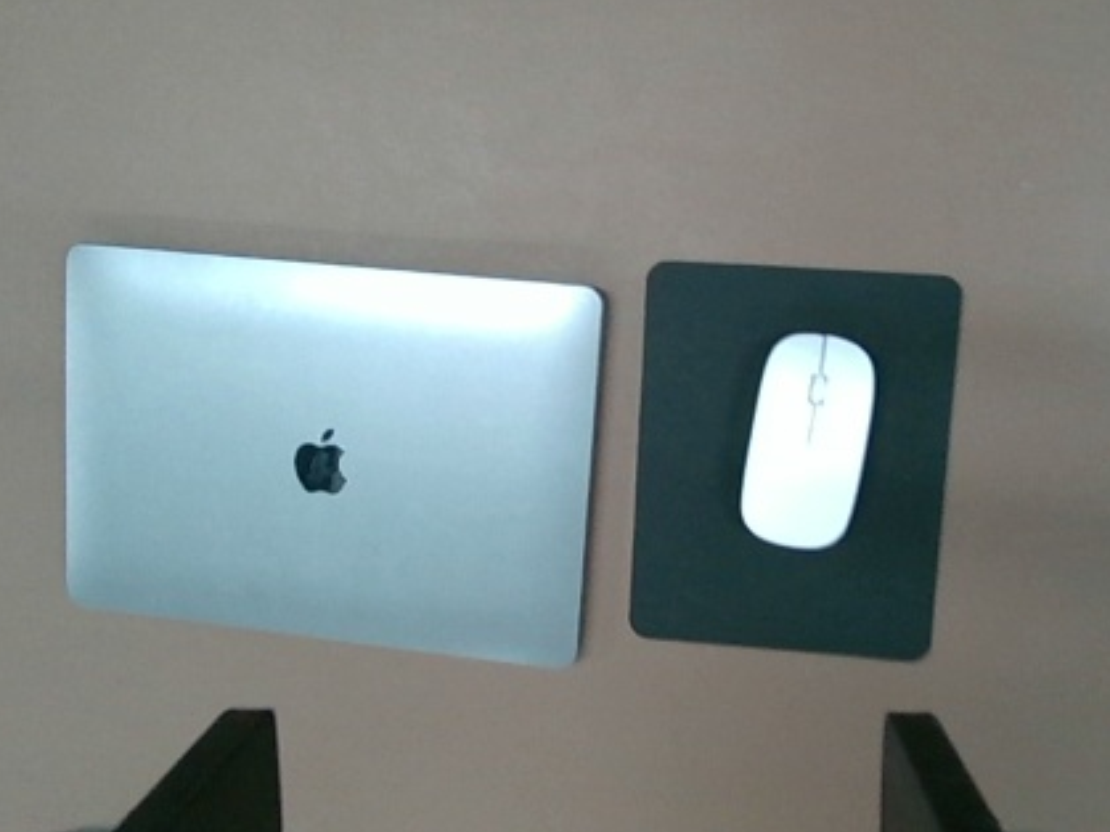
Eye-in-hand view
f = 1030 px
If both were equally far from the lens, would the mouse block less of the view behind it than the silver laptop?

Yes.

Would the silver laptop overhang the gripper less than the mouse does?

No.

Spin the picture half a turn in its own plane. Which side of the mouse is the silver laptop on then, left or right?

Right.

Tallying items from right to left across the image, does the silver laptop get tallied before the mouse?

No.

